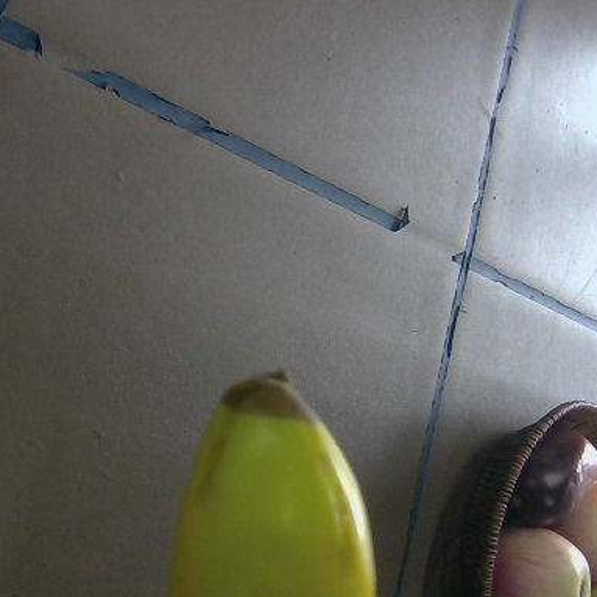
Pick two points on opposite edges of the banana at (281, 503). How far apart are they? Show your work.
True size ≈ 3.2 cm
Edge pixels: (183, 503), (362, 503)
Size in pixels = 362 - 183 = 179 px
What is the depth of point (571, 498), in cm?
55.2
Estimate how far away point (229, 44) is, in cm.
39.0
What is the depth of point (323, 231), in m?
0.447
